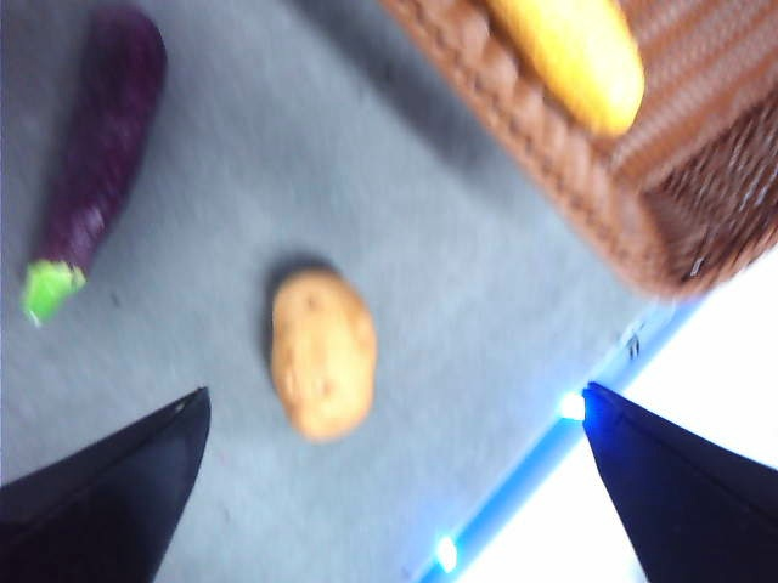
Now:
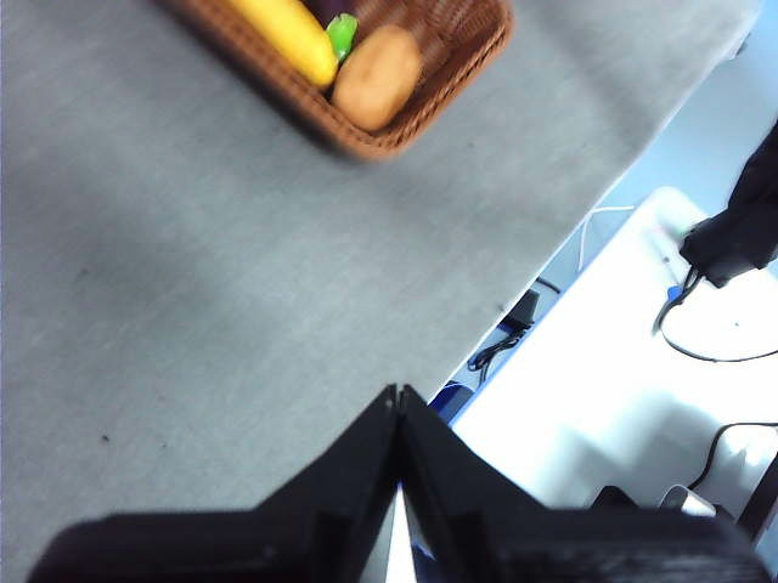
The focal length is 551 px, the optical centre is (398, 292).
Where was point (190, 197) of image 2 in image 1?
[252, 186]
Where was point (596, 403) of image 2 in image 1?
hidden
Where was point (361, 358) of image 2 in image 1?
[456, 402]
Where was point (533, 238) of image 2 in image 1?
hidden
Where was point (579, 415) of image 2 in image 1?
hidden
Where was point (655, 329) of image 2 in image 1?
out of view
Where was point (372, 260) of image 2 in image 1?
[477, 275]
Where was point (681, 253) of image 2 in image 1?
out of view
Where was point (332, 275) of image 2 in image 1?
[427, 295]
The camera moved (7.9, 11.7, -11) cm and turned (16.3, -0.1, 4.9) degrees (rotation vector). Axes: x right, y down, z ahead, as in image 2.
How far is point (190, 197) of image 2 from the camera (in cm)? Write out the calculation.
In image 1: (252, 186)
Lens distortion: small
Without the rotation = (252, 186) rotated by (-16.3, 0.1, -4.9) degrees = (253, 357)
Parallax in y = 357 − 197 = 160 px
Pixels from centre = 357 − 292 = 65 px
Depth = (focal length × move down − pixels from centre × move ahead) ÷ parallax = (551 × 11.7 − 65 × (-11)) ÷ 160 = (6446.7 − (-715)) ÷ 160 = 7161.7 ÷ 160 = 44.8 cm
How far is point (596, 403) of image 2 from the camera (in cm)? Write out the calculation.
In image 1: hidden, so can't triangulate
Depth by eye ≈ 49.0 cm
